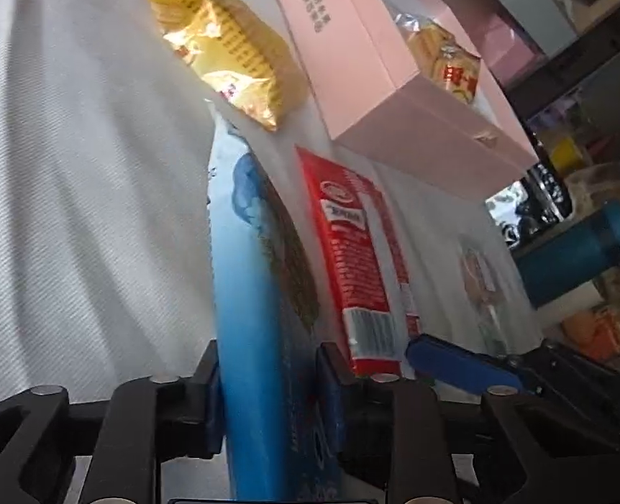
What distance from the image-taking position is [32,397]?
0.086m

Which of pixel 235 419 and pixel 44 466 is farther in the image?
pixel 235 419

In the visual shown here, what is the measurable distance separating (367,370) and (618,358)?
2.845ft

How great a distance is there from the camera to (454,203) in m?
0.404

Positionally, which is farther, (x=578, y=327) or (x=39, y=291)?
(x=578, y=327)

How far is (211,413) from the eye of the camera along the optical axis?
0.100 meters

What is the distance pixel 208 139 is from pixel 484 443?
0.587ft

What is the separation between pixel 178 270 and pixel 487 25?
2.586 meters

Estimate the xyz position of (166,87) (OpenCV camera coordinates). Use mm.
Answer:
(-63, -73, 224)

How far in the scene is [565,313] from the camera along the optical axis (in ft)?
2.059

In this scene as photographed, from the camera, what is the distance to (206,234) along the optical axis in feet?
0.653

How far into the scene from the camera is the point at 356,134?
1.017 feet

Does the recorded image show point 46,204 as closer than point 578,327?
Yes

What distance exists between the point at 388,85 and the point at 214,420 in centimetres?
23.3

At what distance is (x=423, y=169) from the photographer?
0.366 metres

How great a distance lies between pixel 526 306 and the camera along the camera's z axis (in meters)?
0.418

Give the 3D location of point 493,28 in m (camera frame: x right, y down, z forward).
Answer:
(0.898, -1.060, 2.331)
